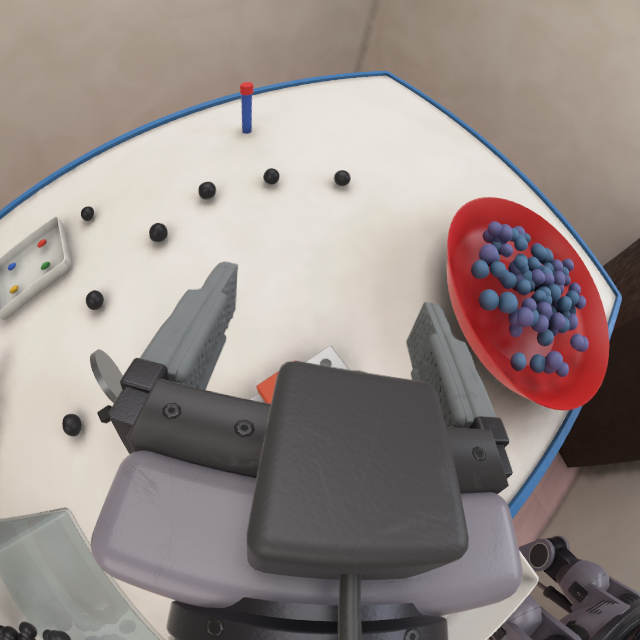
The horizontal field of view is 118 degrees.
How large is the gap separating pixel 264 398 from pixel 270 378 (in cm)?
2.1

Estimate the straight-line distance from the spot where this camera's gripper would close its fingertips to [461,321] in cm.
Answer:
31.0

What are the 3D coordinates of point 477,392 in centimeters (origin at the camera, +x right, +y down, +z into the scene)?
(5.9, 2.7, 10.4)

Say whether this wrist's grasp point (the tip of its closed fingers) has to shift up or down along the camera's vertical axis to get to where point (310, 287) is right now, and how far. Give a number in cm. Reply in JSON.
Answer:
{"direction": "up", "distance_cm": 4.0}

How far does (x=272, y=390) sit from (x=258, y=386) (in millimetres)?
14

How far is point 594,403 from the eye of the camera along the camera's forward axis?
883mm

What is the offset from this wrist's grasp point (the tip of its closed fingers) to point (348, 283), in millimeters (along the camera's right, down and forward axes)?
(39, -47, 306)

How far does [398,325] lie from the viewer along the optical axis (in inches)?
17.68

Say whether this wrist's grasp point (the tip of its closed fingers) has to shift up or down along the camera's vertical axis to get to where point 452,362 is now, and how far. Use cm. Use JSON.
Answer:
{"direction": "down", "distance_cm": 2.5}

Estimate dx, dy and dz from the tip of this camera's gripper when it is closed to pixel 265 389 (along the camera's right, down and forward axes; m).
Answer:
(-0.058, 0.076, 0.140)

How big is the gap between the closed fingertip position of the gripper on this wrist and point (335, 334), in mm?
273

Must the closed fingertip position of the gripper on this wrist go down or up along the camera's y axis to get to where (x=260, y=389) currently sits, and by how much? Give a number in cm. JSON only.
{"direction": "down", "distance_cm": 7.6}

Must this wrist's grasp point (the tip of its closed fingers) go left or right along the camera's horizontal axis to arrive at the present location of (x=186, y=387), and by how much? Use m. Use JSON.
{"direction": "left", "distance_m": 0.037}

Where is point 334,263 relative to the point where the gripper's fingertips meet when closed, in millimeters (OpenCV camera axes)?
(18, -80, 317)

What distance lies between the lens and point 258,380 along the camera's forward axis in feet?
1.27

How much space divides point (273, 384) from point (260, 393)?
16mm

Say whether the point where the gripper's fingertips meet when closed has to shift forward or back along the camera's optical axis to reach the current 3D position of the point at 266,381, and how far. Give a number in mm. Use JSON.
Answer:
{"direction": "forward", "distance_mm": 143}

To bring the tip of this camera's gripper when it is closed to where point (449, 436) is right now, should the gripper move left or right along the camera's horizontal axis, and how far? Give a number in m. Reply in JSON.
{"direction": "right", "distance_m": 0.030}

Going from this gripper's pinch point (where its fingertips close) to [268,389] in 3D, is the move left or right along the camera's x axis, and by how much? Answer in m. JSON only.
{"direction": "left", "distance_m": 0.055}

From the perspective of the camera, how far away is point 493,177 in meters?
0.66
